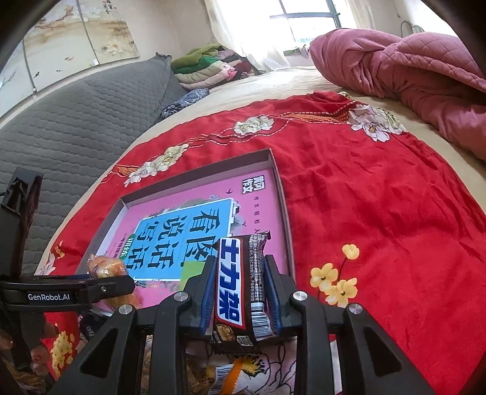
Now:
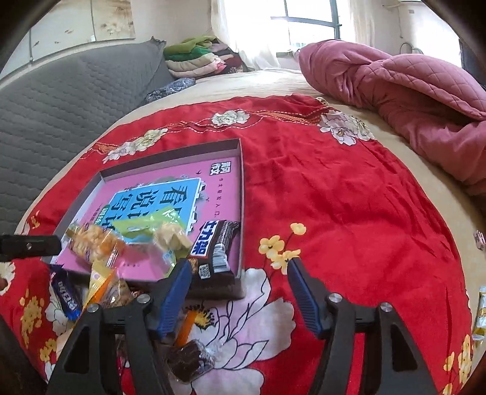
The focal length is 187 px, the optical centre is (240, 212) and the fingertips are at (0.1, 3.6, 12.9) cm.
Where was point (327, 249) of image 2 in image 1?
[384, 273]
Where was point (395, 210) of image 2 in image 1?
[443, 215]
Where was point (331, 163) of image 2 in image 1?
[372, 167]
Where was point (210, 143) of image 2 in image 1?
[238, 157]
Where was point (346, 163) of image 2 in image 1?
[387, 165]
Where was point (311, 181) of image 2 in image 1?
[358, 192]
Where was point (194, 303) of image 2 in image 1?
[242, 352]
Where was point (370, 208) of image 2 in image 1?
[420, 216]
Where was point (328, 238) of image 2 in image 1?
[383, 259]
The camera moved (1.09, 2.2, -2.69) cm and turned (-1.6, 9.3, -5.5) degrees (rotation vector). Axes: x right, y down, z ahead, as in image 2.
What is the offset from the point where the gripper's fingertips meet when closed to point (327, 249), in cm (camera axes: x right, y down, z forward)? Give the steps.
Match in image 1: (384, 273)
Lens distortion: too large to triangulate
Estimated depth ≈ 15.8 cm
Right of the camera ≈ 8.1 cm
Down from the camera ≈ 3.4 cm
Offset = (right, down, depth) - fingertips = (8.1, 3.4, 15.8) - (0.1, 3.6, 12.9) = (8.0, -0.2, 2.9) cm
Is that point where the fingertips would close? no
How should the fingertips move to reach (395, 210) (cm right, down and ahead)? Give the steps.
Match in image 1: (443, 215)
Lens distortion: too large to triangulate
Estimated depth ≈ 17.5 cm
Right of the camera ≈ 19.3 cm
Down from the camera ≈ -0.3 cm
Offset = (right, down, depth) - fingertips = (19.3, -0.3, 17.5) - (0.1, 3.6, 12.9) = (19.2, -3.9, 4.6) cm
Is that point where the fingertips would close? no
